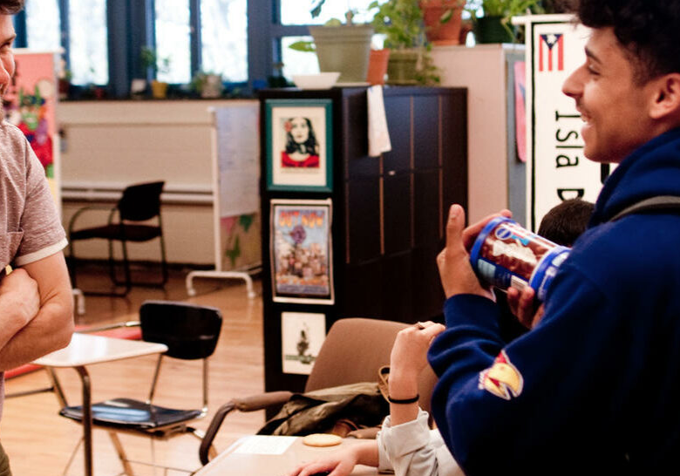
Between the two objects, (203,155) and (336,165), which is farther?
(203,155)

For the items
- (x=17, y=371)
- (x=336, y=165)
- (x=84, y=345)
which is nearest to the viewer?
(x=84, y=345)

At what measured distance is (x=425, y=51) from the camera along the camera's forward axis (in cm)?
663

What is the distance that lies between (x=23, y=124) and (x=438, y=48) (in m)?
2.86

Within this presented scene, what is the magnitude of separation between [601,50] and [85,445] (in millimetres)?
2875

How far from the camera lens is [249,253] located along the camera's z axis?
9.64 meters

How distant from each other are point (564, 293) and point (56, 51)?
6532 millimetres

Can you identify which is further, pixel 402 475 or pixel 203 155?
pixel 203 155

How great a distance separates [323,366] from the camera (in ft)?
10.6

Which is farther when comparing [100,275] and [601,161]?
[100,275]

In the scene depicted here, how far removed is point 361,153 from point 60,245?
3.49m

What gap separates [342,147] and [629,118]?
3959 millimetres

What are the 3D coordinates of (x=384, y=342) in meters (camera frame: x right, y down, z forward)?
(0.13, 0.31, 3.16)

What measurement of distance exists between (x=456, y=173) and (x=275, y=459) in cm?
487

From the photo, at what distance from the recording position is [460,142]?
7.07 meters

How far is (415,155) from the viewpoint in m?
6.29

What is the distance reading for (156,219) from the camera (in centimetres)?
1025

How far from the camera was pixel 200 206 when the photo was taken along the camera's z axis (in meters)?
10.2

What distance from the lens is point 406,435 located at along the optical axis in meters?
2.10

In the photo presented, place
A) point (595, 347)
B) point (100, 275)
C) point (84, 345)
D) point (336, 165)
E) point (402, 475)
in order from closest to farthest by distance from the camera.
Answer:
point (595, 347), point (402, 475), point (84, 345), point (336, 165), point (100, 275)

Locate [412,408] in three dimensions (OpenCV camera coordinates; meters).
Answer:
(0.15, 0.35, 2.14)

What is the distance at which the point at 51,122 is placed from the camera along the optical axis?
7.21 meters

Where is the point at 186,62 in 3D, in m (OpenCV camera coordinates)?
(-1.57, -1.80, 10.65)
